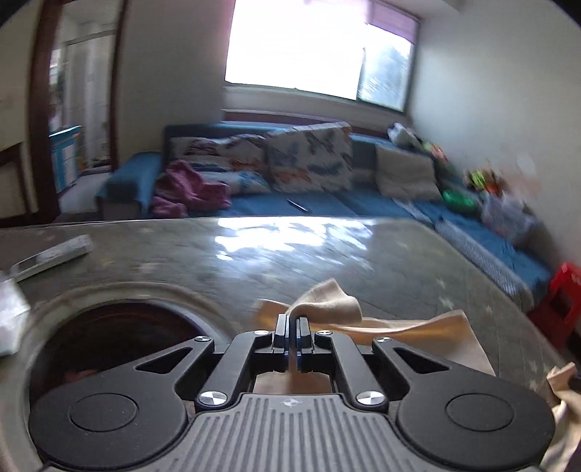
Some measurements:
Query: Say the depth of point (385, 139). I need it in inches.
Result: 83 inches from the camera.
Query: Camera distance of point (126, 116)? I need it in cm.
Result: About 131 centimeters.
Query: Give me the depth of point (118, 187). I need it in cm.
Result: Close to 90 centimeters.
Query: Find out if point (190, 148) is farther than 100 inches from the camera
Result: no
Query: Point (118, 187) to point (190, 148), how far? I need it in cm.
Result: Roughly 63 centimeters in a straight line.
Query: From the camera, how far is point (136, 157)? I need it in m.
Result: Its depth is about 1.24 meters.
